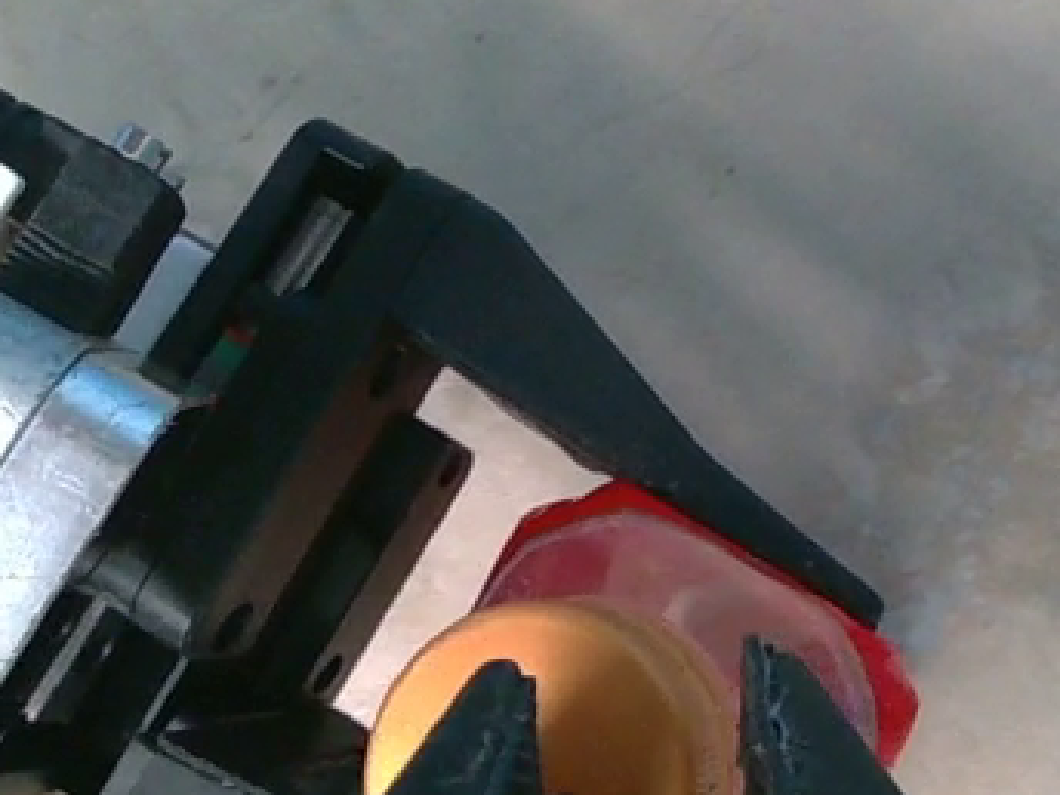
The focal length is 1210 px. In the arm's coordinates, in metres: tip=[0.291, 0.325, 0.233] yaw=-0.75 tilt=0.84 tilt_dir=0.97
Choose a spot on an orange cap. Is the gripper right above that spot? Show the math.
Orange cap: pixel (639, 750)
Going straight down, the gripper lands at: (641, 721)
Offset right in the picture ≈ 0.001 m
Offset up in the picture ≈ -0.002 m
Picture right, in the arm's axes = (cos(yaw), sin(yaw)) = (cos(-0.75), sin(-0.75)) = (0.732, -0.682)
Picture up, in the arm's axes = (-sin(yaw), cos(yaw)) = (0.682, 0.732)
Move = offset right × picture right + offset up × picture up = 0.001 × (0.732, -0.682) + (-0.002) × (0.682, 0.732) = (-0.001, -0.002) m
Target = tip + move = (0.291, 0.325) + (-0.001, -0.002) = (0.290, 0.323) m
Length of the move = √((-0.001)² + (-0.002)²) = 0.002 m
Lined up (within 0.02 m)? 0.002 < 0.02, so yes
